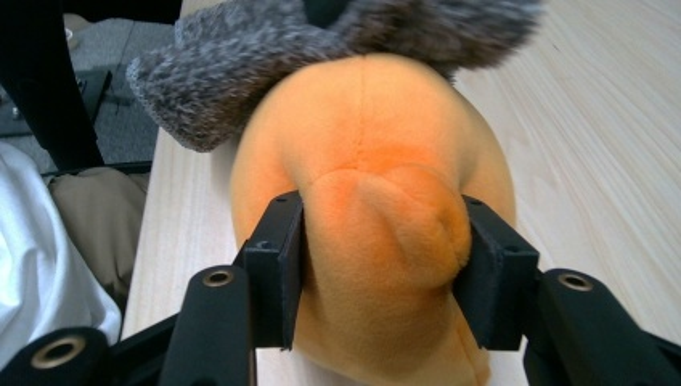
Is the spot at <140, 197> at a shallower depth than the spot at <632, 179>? no
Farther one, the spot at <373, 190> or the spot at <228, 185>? the spot at <228, 185>
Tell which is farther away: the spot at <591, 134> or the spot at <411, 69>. the spot at <591, 134>
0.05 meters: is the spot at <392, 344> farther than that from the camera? yes
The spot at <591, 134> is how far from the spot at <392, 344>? 0.261 meters
